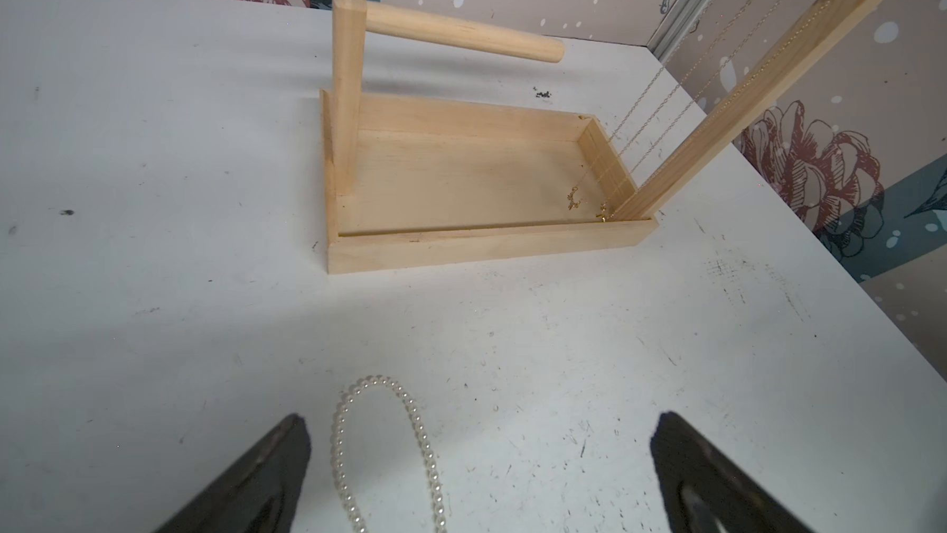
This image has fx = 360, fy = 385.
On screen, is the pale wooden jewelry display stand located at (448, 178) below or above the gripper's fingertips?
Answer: above
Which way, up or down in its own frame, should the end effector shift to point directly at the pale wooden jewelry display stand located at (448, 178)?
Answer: down
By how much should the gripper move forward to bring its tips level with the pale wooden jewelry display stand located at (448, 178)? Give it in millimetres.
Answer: 265
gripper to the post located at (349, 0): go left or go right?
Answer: left
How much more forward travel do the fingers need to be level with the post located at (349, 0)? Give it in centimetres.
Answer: 15
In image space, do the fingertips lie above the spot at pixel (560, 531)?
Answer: yes
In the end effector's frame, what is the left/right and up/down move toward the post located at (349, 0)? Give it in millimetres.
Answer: 67 left; 103 up
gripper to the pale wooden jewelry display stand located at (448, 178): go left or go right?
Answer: left
